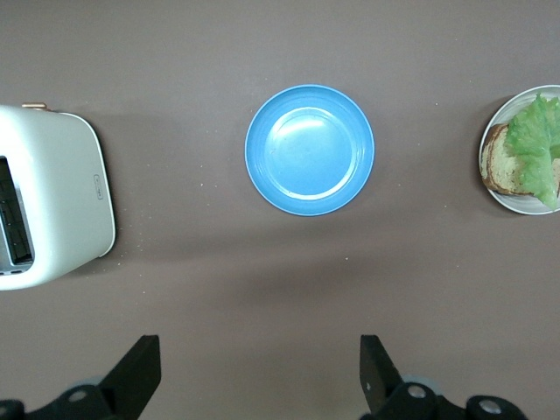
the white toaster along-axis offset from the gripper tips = 252 millimeters
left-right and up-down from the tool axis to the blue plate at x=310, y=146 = 53 millimeters right; 135 millimeters up
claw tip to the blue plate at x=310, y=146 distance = 409 millimeters
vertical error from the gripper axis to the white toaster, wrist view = 28 millimeters up
